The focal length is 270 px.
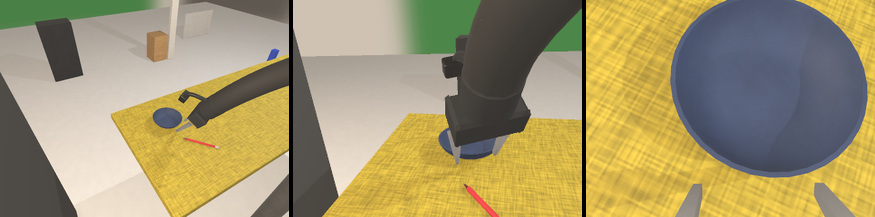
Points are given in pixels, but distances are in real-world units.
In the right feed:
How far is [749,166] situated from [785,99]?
63 millimetres

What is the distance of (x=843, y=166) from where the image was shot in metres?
0.187

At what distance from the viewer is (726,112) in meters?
0.188

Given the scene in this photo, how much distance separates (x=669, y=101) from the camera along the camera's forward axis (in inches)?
7.55

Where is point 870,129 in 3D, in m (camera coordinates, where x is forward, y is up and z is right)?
(0.197, -0.016, 0.104)

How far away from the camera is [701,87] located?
0.610 ft

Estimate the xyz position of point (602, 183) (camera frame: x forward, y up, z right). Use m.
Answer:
(0.171, -0.048, -0.081)

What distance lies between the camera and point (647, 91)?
19.3 centimetres

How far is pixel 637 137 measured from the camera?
18.2cm

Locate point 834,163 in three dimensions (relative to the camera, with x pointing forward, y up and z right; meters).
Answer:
(0.187, -0.038, 0.073)

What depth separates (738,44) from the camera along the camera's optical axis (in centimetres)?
20.3

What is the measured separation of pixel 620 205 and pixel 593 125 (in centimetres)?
5.7

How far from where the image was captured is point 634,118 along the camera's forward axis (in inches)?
7.31

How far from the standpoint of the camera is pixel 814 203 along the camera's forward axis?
177 mm
